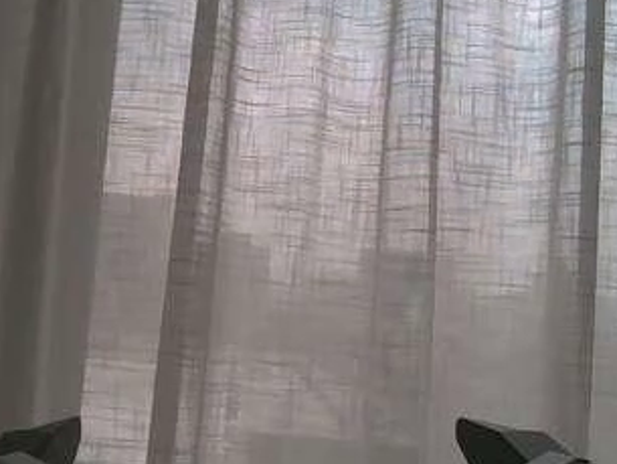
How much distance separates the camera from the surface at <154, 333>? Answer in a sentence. From the viewpoint of this photo, the surface at <154, 333> is 822 millimetres away.
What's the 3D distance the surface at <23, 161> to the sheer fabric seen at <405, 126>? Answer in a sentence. As the crow flies, the surface at <23, 161> to the sheer fabric seen at <405, 126> is 391 millimetres.
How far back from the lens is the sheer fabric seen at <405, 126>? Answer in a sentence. The sheer fabric seen at <405, 126> sits 801 millimetres from the camera.
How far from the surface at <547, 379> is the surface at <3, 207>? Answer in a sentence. From the surface at <3, 207> to the surface at <547, 379> it is 593 millimetres.
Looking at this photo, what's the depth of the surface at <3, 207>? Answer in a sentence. Measured from the camera, the surface at <3, 207> is 791 millimetres away.
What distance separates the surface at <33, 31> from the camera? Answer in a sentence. Relative to the camera, the surface at <33, 31> sits at a depth of 811 millimetres.
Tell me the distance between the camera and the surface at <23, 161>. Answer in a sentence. From the viewpoint of this photo, the surface at <23, 161> is 799 millimetres away.
